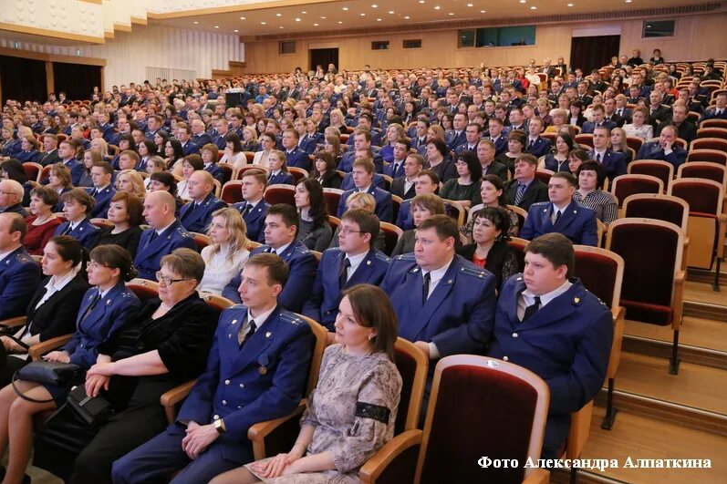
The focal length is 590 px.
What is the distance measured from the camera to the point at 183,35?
21.0m

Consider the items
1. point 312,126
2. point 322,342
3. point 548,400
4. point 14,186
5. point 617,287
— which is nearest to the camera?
point 548,400

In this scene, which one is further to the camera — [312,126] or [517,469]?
[312,126]

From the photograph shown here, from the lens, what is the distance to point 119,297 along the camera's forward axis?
8.43 feet

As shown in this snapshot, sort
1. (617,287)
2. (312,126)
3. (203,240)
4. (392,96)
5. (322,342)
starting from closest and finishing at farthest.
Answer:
(322,342)
(617,287)
(203,240)
(312,126)
(392,96)

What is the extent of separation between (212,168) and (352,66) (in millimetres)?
15092

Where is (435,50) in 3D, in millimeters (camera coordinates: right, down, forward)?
(2231, -5931, 18358)

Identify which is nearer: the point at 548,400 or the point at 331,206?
the point at 548,400

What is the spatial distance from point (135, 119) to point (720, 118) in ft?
28.8

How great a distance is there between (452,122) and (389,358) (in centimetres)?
597

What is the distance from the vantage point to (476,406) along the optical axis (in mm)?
1801

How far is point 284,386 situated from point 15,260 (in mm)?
1957

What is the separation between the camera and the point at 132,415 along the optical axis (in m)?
2.20

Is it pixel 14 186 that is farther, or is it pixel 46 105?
pixel 46 105

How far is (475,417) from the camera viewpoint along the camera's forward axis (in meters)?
1.80

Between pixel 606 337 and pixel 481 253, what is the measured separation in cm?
99

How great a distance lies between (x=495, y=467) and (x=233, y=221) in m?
1.90

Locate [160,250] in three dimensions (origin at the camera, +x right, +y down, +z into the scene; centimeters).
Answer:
(-116, 5, 337)

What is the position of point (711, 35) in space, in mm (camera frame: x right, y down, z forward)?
(8567, -5091, 14572)

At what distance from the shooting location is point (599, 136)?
16.9ft

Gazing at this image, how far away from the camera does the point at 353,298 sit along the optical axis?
180 centimetres

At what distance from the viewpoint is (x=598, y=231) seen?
3479 millimetres

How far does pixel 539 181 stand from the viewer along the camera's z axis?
14.0ft
